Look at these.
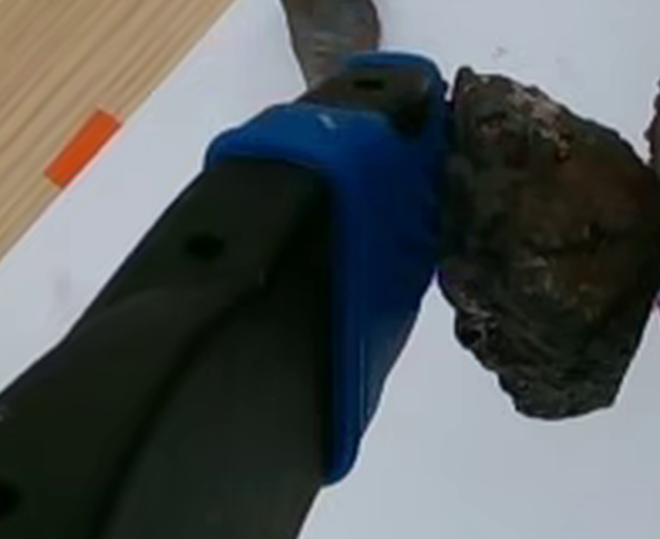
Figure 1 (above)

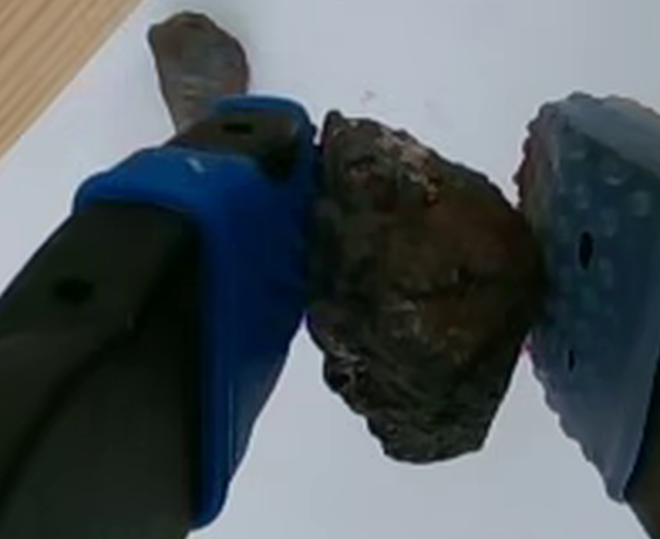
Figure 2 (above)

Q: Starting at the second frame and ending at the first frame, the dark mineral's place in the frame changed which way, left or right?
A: Right.
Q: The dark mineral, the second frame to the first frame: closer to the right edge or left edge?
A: Right edge.
